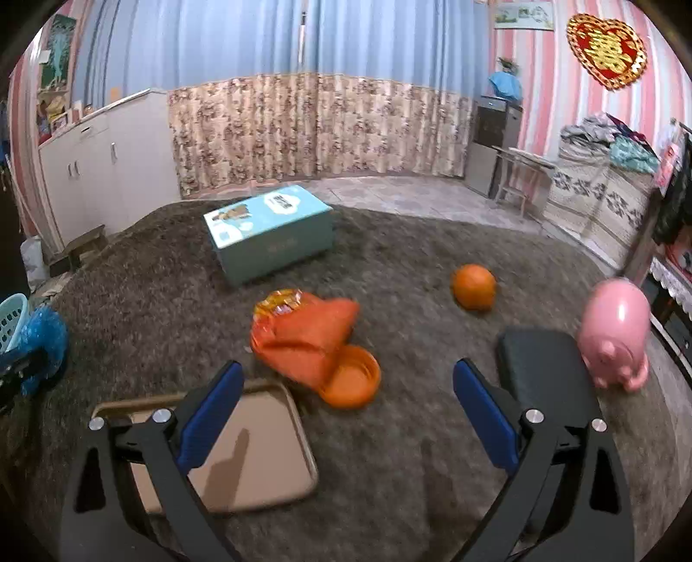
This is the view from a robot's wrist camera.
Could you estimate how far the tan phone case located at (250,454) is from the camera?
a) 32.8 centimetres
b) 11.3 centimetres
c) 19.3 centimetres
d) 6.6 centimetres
b
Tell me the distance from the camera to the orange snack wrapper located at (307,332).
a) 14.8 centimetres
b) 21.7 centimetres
a
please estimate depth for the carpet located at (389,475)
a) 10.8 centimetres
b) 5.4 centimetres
a
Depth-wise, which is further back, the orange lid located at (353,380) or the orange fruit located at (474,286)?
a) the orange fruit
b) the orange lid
a
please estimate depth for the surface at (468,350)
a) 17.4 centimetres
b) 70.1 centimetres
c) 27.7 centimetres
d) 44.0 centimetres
a
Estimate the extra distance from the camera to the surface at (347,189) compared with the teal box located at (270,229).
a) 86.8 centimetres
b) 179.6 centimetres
b
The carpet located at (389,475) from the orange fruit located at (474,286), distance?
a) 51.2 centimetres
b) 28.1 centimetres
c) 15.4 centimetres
c
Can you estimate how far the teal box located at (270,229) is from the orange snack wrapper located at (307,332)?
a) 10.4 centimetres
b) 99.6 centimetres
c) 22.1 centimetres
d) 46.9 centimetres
a
